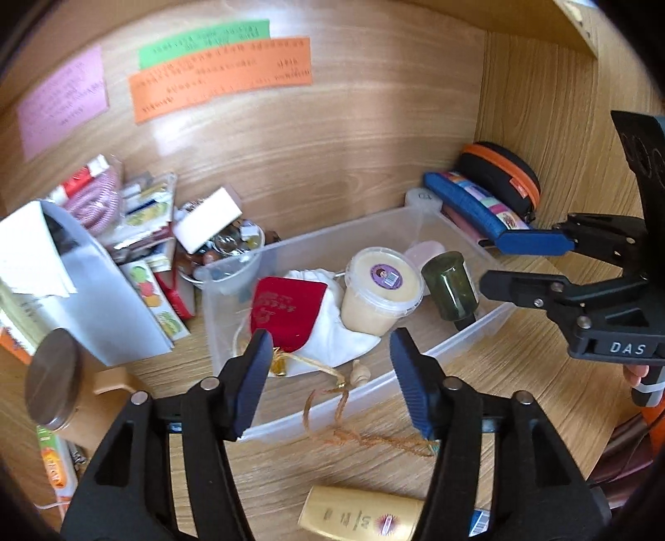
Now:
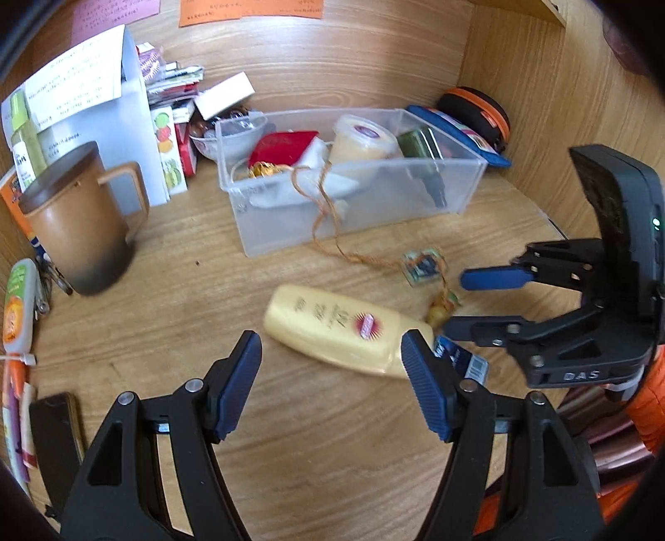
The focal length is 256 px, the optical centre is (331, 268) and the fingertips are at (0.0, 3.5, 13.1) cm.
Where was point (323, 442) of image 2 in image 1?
out of view
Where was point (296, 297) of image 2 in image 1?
[324, 509]
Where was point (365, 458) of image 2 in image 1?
out of view
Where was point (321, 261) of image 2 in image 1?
[344, 444]
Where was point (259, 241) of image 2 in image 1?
[279, 421]
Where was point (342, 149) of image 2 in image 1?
[358, 313]
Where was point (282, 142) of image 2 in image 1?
[285, 309]
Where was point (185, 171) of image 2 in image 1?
[183, 317]
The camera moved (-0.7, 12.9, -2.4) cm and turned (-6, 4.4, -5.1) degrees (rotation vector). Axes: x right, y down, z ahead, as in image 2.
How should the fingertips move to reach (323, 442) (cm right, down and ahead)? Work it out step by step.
In image 1: out of view, so can't triangulate
Depth ~ 12.1 cm
Right of the camera ~ -0.5 cm
Down from the camera ~ 9.9 cm
From the fingertips = (right, down, depth) - fingertips = (-0.5, 9.9, 12.1) - (0.0, 3.5, 13.1) = (-0.5, 6.4, -1.0) cm
Between the fingers? no
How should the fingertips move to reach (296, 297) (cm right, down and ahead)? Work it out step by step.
In image 1: (324, 509)
Lens distortion: too large to triangulate
Depth ~ 15.3 cm
Right of the camera = (x - centre x) * depth / focal length = (296 - 331) * 15.3 / 256 = -2.1 cm
Down from the camera = (y - centre y) * depth / focal length = (297 - 268) * 15.3 / 256 = 1.7 cm
From the fingertips = (right, down, depth) - fingertips = (-2.1, 1.7, 15.3) - (0.0, 3.5, 13.1) = (-2.1, -1.8, 2.2) cm
Between the fingers? no
